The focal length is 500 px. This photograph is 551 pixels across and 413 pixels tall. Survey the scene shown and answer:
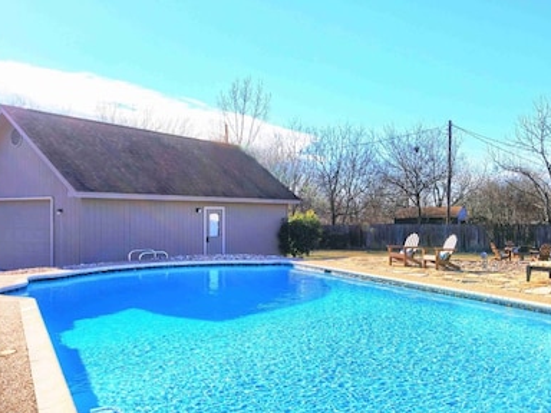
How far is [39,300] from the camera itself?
1136 centimetres

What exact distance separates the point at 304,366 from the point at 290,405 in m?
1.18

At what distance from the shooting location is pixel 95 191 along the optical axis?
16.1 m

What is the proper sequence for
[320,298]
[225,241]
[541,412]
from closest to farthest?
[541,412], [320,298], [225,241]

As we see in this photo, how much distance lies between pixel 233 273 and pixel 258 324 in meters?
7.12

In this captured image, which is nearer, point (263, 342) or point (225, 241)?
point (263, 342)

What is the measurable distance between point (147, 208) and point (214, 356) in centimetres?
1161

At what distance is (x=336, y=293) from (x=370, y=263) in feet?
18.9

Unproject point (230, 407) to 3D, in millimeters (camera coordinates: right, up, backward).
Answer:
(-439, -2034, -5170)

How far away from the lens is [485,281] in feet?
38.0

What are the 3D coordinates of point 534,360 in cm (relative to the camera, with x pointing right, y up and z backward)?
(335, -200, -610)

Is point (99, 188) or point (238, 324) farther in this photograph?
point (99, 188)

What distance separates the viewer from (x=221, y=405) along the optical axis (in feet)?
17.3

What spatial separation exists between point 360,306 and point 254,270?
6.58 meters

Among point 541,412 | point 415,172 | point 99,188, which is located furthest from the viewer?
point 415,172

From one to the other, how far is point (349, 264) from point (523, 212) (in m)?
15.0

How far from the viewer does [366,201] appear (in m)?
34.3

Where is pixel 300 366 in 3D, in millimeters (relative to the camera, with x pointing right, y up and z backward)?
(328, -2016, -6337)

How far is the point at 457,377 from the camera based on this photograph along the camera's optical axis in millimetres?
5667

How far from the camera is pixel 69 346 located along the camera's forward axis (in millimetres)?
7936

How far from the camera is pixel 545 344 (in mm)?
6705

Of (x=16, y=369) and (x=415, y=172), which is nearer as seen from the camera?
(x=16, y=369)

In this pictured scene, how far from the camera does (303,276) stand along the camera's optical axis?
608 inches
